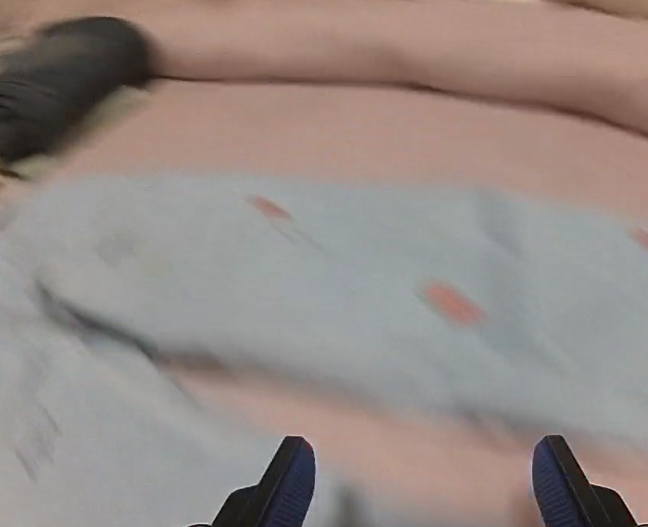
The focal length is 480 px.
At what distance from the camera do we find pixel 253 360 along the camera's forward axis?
212 mm

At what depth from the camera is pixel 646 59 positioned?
0.298 meters

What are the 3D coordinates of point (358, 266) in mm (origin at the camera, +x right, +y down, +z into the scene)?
(18, 2, 250)

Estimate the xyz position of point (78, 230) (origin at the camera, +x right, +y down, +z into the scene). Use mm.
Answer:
(-192, -30, 330)

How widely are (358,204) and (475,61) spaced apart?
176 mm

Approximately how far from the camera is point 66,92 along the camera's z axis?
41.0 cm

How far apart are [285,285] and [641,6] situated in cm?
46.7

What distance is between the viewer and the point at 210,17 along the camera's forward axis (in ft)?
1.599

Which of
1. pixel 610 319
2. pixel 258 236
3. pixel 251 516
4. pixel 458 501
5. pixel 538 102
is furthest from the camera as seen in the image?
pixel 538 102

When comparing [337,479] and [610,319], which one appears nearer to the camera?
[337,479]

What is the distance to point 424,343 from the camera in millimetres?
205

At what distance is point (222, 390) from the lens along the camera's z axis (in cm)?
20.1

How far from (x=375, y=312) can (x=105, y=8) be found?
795 mm

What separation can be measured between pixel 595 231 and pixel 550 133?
0.123m

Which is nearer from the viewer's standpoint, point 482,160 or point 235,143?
point 482,160

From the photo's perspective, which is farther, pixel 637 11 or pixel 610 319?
pixel 637 11

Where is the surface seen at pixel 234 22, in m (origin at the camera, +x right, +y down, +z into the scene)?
(-0.109, -0.262, 0.467)

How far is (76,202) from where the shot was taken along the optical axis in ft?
1.198

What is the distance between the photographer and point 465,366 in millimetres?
192

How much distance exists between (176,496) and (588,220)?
0.858 feet

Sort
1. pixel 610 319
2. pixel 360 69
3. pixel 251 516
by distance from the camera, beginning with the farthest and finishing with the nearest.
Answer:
1. pixel 360 69
2. pixel 610 319
3. pixel 251 516

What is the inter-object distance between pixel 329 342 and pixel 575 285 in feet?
0.418

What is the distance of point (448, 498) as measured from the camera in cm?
14.7
